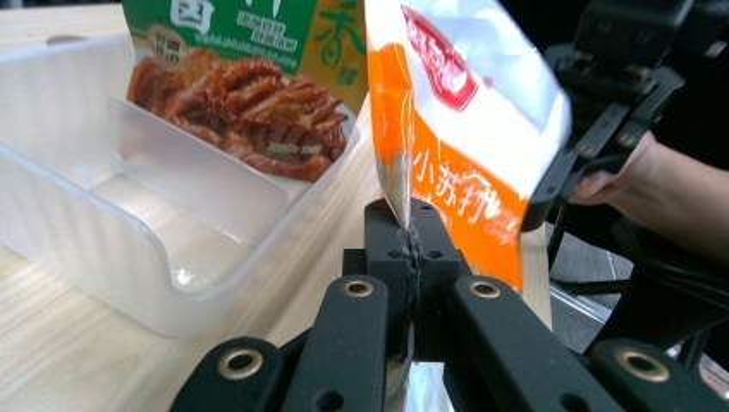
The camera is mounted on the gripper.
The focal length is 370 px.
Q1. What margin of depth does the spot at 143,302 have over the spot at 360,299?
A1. 4.1 in.

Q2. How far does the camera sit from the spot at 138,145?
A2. 9.5 in.

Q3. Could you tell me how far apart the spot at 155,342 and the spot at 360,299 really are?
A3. 6.8 in.

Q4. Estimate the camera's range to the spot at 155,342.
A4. 7.6 in.

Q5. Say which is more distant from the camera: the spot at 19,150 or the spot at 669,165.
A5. The spot at 669,165.

